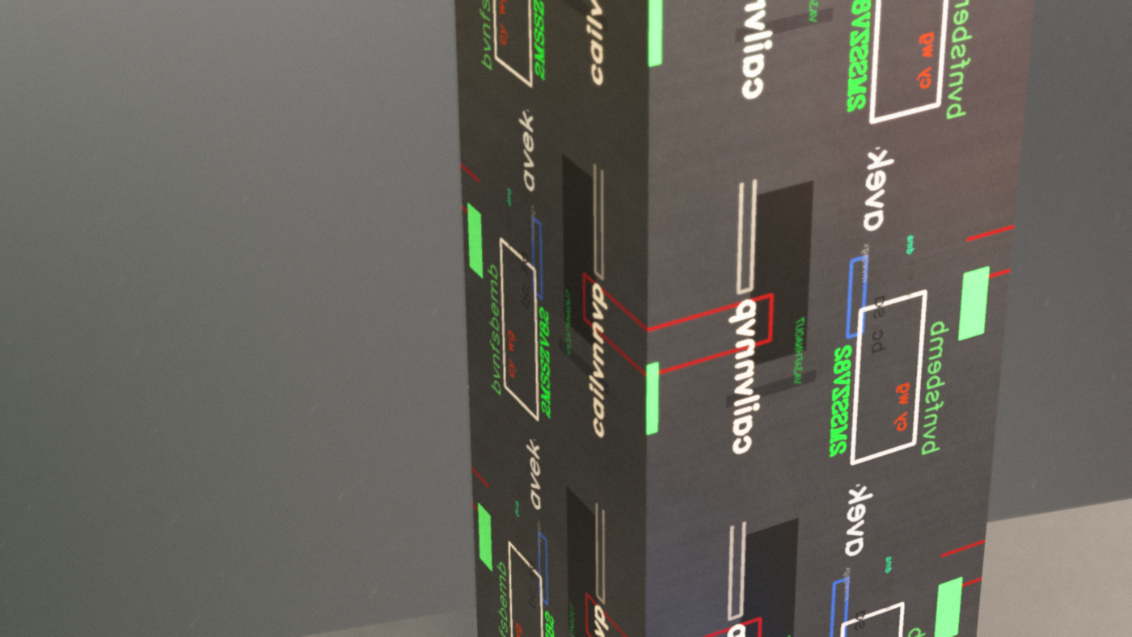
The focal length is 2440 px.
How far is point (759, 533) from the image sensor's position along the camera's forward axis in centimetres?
42.8

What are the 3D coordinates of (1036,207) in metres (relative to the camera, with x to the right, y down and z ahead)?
(0.516, -0.122, 2.676)

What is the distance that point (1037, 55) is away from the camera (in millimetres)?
3029

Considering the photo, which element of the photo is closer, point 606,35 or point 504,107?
point 606,35

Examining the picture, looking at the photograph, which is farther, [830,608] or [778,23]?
[830,608]

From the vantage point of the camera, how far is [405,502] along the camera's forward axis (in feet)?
7.20

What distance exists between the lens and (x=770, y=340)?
0.41 m

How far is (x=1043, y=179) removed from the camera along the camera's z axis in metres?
2.73

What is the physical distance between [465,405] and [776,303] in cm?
193.5

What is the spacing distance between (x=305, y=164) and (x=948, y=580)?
236.9cm

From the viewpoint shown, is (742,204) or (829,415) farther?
(829,415)

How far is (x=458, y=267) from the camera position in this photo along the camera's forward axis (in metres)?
2.57

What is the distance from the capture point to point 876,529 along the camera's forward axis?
1.451 feet

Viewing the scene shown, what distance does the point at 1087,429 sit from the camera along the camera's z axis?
7.498 ft

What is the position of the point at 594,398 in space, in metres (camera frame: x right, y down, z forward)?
(0.005, 0.014, 0.420)

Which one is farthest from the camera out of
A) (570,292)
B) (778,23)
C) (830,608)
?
(830,608)

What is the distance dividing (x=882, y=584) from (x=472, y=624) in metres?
0.12

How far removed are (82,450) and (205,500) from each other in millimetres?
151

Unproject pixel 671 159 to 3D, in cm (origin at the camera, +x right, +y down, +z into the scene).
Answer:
(1.6, -2.5, 38.2)

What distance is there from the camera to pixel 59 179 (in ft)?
9.06

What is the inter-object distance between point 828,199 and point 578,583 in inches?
3.61

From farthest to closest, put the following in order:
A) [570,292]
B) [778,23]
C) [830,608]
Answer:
1. [830,608]
2. [570,292]
3. [778,23]

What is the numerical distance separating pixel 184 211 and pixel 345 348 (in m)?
0.36
